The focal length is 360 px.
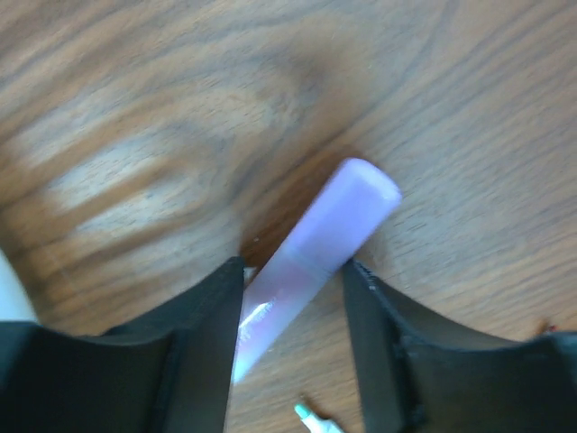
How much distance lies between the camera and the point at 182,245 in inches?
6.07

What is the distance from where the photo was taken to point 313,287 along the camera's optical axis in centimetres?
13.9

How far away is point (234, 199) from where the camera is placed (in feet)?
0.478

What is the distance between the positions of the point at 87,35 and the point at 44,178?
6.1 cm

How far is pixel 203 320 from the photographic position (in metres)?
0.086

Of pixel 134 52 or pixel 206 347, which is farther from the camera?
pixel 134 52

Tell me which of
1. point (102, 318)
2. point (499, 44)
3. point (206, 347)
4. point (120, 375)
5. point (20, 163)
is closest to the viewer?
point (120, 375)

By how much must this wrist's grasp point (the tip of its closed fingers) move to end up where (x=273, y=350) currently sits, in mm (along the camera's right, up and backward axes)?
(-9, -44, -21)

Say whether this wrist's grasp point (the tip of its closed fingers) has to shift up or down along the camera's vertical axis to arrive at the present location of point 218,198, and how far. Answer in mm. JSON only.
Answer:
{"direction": "up", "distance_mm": 28}

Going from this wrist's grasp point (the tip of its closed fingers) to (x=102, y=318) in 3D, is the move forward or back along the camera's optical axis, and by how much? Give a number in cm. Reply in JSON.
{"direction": "forward", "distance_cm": 2.0}

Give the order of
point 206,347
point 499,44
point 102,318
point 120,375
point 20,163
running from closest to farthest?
point 120,375
point 206,347
point 499,44
point 20,163
point 102,318

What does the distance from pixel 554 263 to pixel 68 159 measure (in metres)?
0.207

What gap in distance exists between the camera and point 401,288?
15.5 cm

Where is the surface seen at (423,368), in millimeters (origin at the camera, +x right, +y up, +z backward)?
(20, -23, -56)

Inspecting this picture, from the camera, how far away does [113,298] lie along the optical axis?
0.165 metres

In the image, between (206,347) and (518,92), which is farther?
(518,92)

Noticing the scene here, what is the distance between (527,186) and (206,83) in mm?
130

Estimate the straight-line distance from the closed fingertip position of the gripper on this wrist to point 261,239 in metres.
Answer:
0.017

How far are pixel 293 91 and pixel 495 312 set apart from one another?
0.128 metres

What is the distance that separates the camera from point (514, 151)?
13.3 cm

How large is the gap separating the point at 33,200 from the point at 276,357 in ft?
0.424

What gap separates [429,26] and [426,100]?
0.024 meters

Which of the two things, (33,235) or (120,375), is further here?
(33,235)

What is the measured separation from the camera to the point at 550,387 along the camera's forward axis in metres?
0.033

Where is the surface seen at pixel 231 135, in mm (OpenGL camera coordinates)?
(-25, 33, -137)

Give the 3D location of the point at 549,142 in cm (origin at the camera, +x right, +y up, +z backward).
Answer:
(9.5, 3.0, -13.1)

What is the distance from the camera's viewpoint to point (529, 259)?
14.7 centimetres
